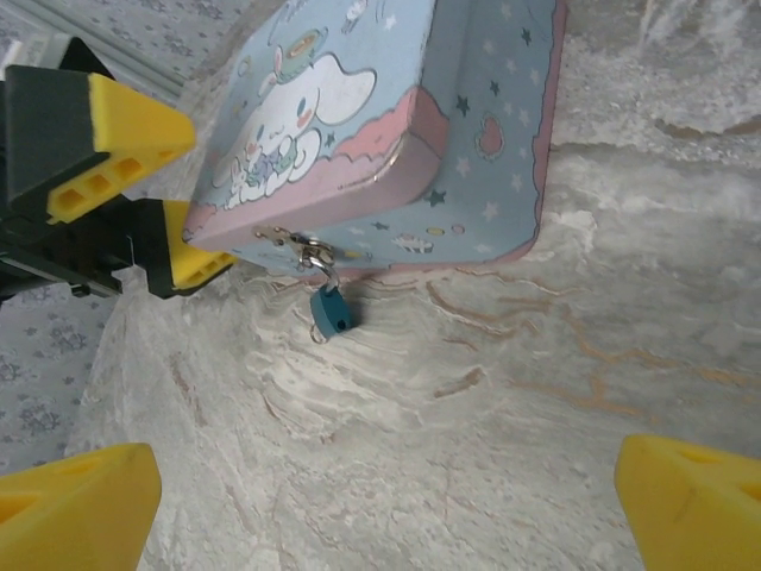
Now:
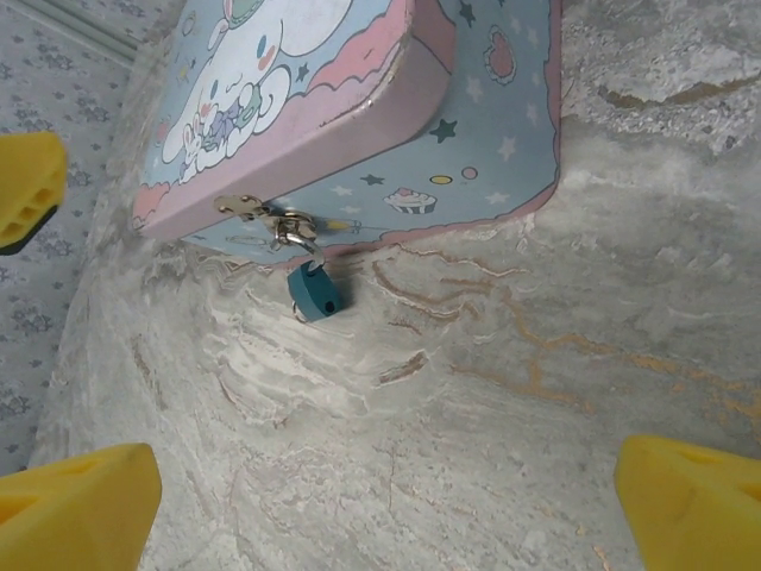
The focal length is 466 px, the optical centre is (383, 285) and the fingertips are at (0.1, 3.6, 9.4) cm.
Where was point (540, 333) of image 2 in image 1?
[602, 348]
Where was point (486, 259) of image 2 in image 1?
[545, 279]
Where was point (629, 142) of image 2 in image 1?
[688, 169]
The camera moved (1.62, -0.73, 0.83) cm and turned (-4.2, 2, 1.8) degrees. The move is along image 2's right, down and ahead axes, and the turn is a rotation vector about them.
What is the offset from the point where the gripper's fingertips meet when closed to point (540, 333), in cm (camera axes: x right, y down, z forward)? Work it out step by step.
Same point in image 1: (602, 348)
Lens distortion: small
With the camera's turn undone = (602, 348) rotated by (4.2, -2, -1.8) degrees = (582, 306)
Shift in x = 582 − 540 = 42 px
Pixels from centre = 582 − 383 = 199 px
Depth = (focal length × move right − pixels from centre × move ahead) ÷ shift = (466 × 1.62 − 199 × 0.83) ÷ 42 = (754.92 − 165.17) ÷ 42 = 589.75 ÷ 42 = 14.0 cm
Right of the camera = (x − centre x) × depth ÷ focal length = (540 − 383) × 14.0 ÷ 466 = 4.7 cm
Down from the camera = (y − centre y) × depth ÷ focal length = (333 − 285) × 14.0 ÷ 466 = 1.4 cm
From the fingertips = (right, down, depth) − fingertips = (4.7, 1.4, 14.0) − (0.1, 3.6, 9.4) = (4.6, -2.2, 4.6) cm
Is that point where the fingertips would close? no
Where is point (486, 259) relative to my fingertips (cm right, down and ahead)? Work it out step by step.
Same point in image 1: (545, 279)
Lens distortion: small
With the camera's turn undone = (545, 279) rotated by (4.2, -2, -1.8) degrees = (527, 240)
Shift in x = 527 − 486 = 41 px
Pixels from centre = 527 − 383 = 144 px
Depth = (focal length × move right − pixels from centre × move ahead) ÷ shift = (466 × 1.62 − 144 × 0.83) ÷ 41 = (754.92 − 119.52) ÷ 41 = 635.4 ÷ 41 = 15.5 cm
Right of the camera = (x − centre x) × depth ÷ focal length = (486 − 383) × 15.5 ÷ 466 = 3.4 cm
Down from the camera = (y − centre y) × depth ÷ focal length = (259 − 285) × 15.5 ÷ 466 = -0.9 cm
From the fingertips = (right, down, depth) − fingertips = (3.4, -0.9, 15.5) − (0.1, 3.6, 9.4) = (3.3, -4.5, 6.1) cm
Is that point where the fingertips would close? no
